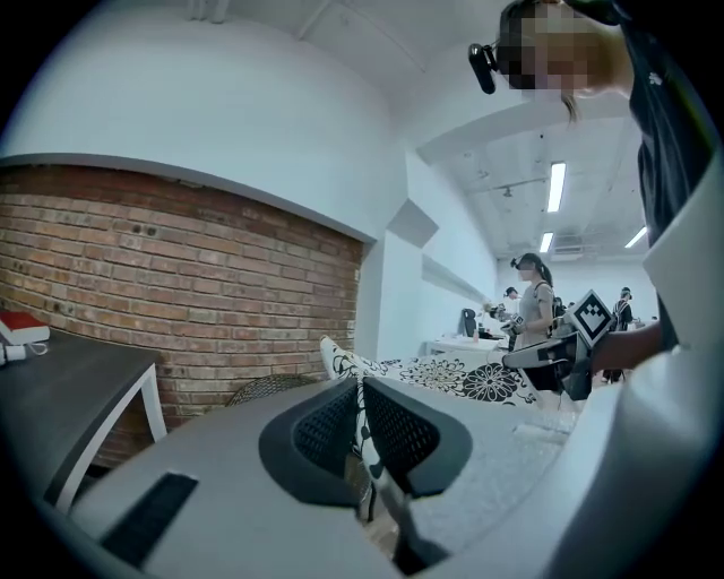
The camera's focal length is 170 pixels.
Q1. Work out which of the surface at 417,299 and the surface at 491,284 is closer to the camera. Use a full sentence.
A1. Between the surface at 417,299 and the surface at 491,284, the lens is nearest to the surface at 417,299.

Q2. The surface at 248,301 is how far from the camera? Use a full sentence.
A2. The estimated depth of the surface at 248,301 from the camera is 66.4 cm.

Q3. The surface at 356,337 from the surface at 381,180, distance? Use a full sentence.
A3. From the surface at 356,337 to the surface at 381,180 it is 105.8 cm.

Q4. Where along the depth axis is the surface at 381,180, counting from the camera? Use a full sentence.
A4. The camera depth at the surface at 381,180 is 103.7 cm.

